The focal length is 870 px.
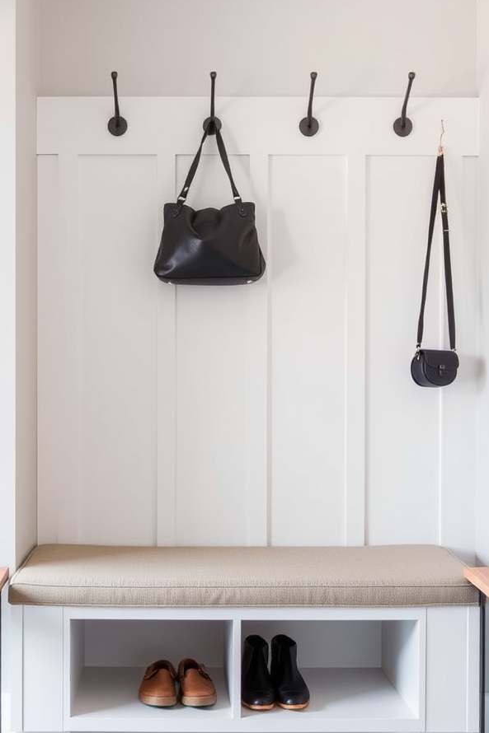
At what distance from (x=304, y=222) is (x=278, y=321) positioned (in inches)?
12.8

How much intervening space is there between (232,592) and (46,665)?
0.54m

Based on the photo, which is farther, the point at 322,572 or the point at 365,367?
the point at 365,367

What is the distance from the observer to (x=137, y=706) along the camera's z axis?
237 centimetres

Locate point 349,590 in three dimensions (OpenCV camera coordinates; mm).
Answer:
(282, 602, 2314)

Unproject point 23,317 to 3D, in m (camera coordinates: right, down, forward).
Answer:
(-0.65, -0.14, 2.60)

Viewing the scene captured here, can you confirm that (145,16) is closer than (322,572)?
No

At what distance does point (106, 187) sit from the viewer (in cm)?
284

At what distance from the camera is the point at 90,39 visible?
2.90 metres

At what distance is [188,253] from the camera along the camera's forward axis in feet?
8.67

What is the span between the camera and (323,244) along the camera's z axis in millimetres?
2856

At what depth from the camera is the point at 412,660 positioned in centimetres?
236

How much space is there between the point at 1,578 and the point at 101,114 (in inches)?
58.2

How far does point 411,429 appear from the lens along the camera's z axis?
283 centimetres

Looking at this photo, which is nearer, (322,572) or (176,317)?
(322,572)

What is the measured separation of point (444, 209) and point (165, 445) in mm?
1139

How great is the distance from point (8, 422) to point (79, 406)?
1.18 ft

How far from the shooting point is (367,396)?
2.84m

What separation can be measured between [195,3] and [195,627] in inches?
78.8

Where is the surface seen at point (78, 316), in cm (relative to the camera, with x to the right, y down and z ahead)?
(-53, -16, 280)

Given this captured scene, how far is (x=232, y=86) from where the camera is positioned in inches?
114
